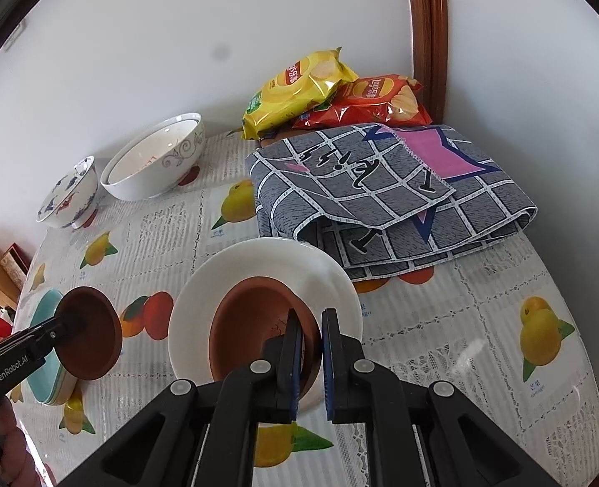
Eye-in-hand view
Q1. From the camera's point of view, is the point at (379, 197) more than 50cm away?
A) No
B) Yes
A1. A

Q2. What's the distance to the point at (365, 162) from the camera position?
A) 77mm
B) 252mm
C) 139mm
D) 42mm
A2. B

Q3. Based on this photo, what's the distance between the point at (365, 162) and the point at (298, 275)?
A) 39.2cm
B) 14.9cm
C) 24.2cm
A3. B

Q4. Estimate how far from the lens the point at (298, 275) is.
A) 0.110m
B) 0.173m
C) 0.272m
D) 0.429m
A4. B

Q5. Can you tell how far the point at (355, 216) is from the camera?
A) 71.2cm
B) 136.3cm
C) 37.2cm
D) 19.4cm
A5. D

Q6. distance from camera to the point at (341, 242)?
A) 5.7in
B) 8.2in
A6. B

